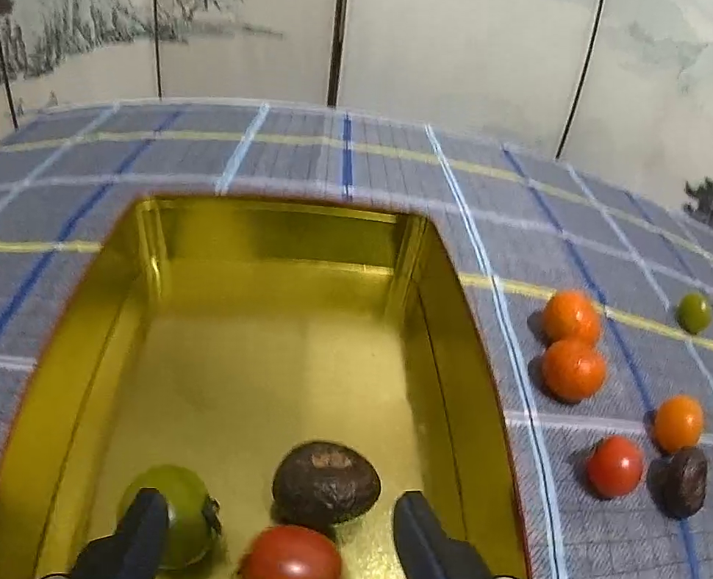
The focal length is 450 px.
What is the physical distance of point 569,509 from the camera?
18.6cm

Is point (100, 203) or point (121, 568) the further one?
point (100, 203)

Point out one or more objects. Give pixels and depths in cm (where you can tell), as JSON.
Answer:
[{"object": "dark wrinkled fruit", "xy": [326, 483], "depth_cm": 14.9}, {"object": "green fruit", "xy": [178, 525]}, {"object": "gold tin", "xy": [468, 353], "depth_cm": 19.6}, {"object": "red tomato", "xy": [293, 567], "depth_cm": 12.2}]

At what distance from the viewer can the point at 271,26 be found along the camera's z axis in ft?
2.719

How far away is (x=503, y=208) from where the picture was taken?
1.372 feet

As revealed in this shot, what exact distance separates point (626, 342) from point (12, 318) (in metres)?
0.422

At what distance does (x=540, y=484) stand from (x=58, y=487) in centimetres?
22.3

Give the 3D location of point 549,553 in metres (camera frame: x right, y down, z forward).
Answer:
(0.094, 0.112, 0.167)

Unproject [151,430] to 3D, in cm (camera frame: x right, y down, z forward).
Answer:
(-9.1, 6.2, 17.9)

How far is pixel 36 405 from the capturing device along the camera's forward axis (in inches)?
5.22

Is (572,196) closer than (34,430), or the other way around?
(34,430)

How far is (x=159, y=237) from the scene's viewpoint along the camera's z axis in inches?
10.12

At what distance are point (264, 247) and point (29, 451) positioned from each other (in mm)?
183

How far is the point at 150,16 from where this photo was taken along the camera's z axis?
0.896 meters

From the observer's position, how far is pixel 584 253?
1.275 ft

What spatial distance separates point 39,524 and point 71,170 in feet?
1.177

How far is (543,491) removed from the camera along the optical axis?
0.192m

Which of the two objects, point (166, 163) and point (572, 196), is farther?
point (572, 196)
